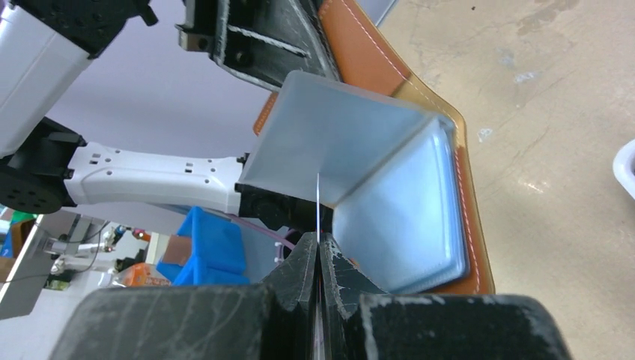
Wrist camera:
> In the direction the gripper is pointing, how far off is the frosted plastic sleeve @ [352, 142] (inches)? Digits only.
1.1
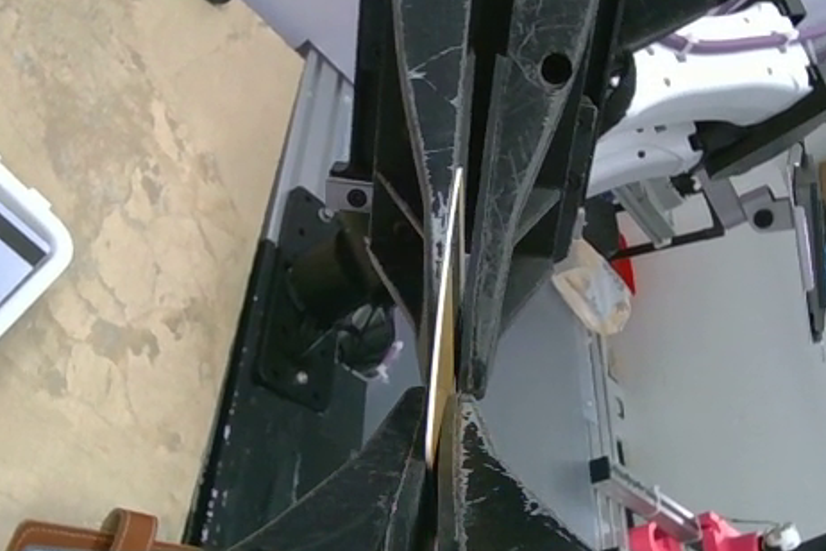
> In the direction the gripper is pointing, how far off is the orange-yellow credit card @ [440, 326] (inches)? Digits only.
0.6
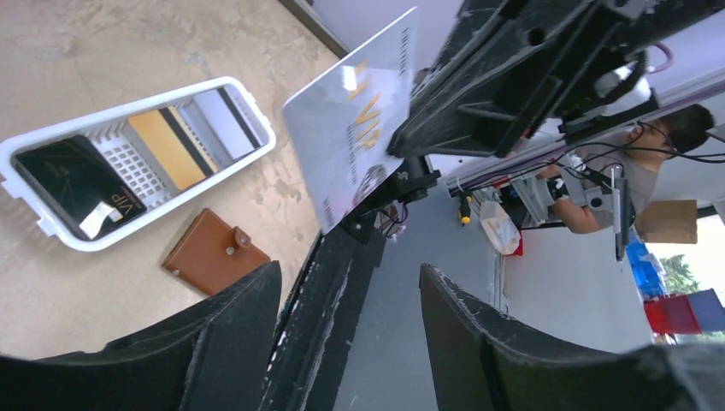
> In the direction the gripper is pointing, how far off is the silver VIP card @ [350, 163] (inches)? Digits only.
1.0
